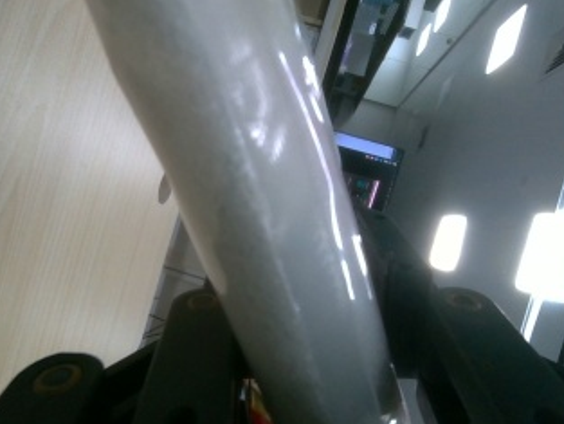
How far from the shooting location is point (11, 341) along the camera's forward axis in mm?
268

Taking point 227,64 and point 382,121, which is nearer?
point 227,64

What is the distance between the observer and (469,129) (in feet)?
11.99

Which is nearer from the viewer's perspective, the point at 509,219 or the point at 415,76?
the point at 509,219

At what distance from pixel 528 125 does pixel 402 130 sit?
150.7 cm

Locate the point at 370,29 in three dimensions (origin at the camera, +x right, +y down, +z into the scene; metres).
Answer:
(0.622, -1.286, 2.774)

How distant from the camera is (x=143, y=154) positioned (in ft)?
1.35

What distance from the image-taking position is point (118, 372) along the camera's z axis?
0.210 feet

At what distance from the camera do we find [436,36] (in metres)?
4.15

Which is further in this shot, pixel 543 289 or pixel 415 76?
pixel 415 76

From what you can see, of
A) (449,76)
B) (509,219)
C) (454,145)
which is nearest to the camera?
(509,219)

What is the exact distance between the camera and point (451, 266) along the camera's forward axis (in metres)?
3.40

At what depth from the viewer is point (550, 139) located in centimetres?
285.5

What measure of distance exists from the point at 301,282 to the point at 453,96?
4.48 metres

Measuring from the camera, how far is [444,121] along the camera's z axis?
4.02 metres

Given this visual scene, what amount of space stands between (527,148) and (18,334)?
346.7 centimetres

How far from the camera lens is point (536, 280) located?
265.6cm

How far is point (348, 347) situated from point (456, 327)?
1.8 centimetres

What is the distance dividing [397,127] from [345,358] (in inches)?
183.13

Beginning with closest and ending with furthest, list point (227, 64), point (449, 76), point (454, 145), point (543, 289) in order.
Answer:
1. point (227, 64)
2. point (543, 289)
3. point (454, 145)
4. point (449, 76)

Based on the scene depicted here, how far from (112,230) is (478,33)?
447.5 centimetres

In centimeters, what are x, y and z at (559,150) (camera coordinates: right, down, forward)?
(194.0, -42.9, 276.6)

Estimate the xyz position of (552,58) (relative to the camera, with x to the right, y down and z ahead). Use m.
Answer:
(2.064, -1.172, 3.021)
